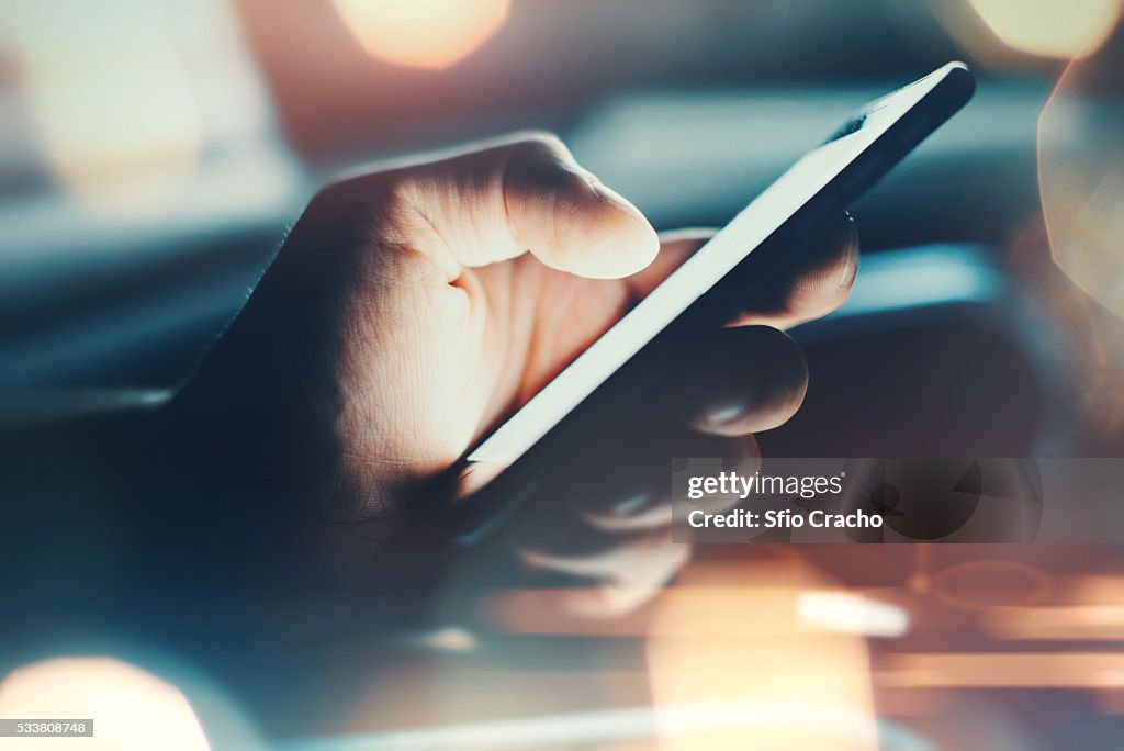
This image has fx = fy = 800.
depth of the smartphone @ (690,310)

About 15.2 cm.

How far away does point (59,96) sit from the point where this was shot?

About 16.6 cm.

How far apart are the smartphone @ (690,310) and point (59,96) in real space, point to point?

About 13.8 cm.

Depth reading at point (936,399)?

About 16.3 cm.

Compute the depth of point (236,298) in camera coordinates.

About 16.5 cm.

